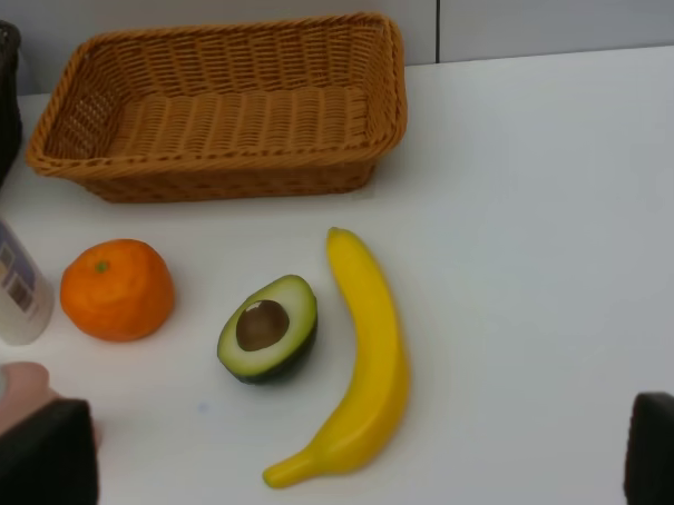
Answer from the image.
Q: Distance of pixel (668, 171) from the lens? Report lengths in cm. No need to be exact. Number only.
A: 53
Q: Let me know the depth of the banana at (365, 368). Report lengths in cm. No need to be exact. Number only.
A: 41
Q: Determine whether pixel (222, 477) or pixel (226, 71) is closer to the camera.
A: pixel (222, 477)
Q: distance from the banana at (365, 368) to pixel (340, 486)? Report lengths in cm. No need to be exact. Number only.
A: 7
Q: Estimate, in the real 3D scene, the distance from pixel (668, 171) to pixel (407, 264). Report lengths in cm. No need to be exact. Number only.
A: 22
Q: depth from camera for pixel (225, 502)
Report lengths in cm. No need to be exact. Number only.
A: 40
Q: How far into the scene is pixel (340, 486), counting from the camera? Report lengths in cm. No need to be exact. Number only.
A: 39
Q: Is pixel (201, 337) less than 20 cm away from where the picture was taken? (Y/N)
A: N.
